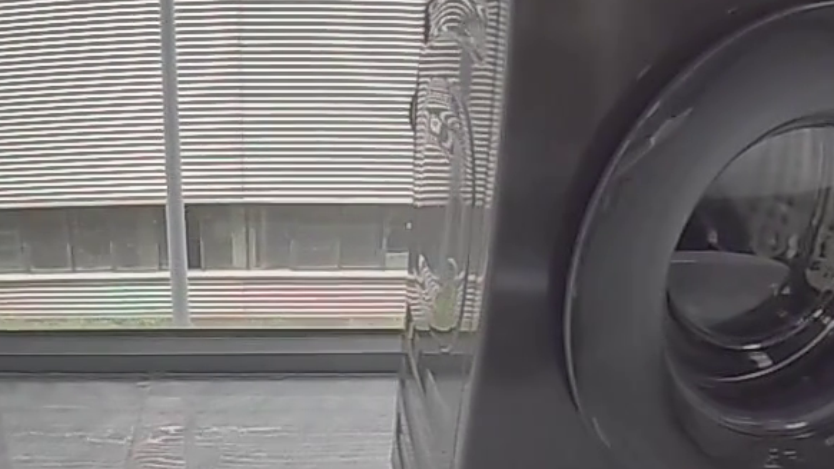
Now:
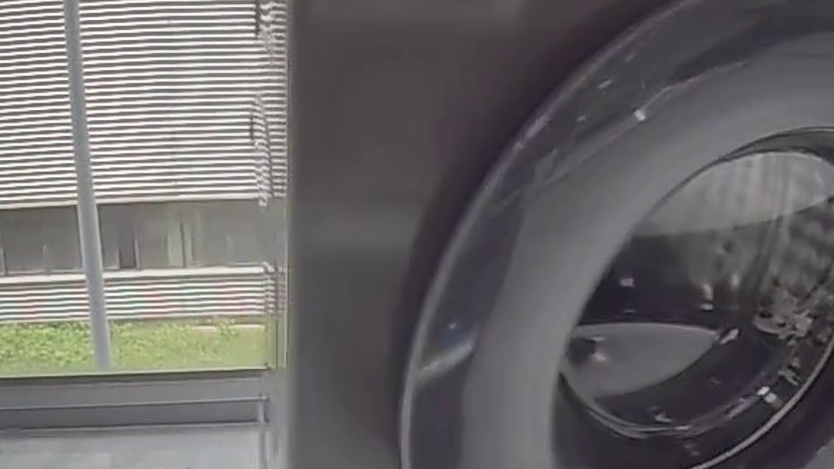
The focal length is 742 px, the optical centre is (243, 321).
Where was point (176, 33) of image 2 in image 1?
[324, 34]
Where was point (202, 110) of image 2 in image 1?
[342, 101]
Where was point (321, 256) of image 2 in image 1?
[518, 182]
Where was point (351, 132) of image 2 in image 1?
[543, 101]
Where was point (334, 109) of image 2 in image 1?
[533, 86]
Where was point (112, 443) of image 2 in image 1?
[249, 386]
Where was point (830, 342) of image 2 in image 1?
out of view
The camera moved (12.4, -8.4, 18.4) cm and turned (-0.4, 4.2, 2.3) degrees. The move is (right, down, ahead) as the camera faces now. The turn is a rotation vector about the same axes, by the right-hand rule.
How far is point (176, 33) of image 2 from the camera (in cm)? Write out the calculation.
Same point in image 1: (324, 34)
Lens distortion: too large to triangulate
Estimated depth ≈ 102.2 cm
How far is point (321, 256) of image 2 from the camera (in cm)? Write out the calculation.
Same point in image 1: (518, 182)
Lens distortion: too large to triangulate
Estimated depth ≈ 36.4 cm
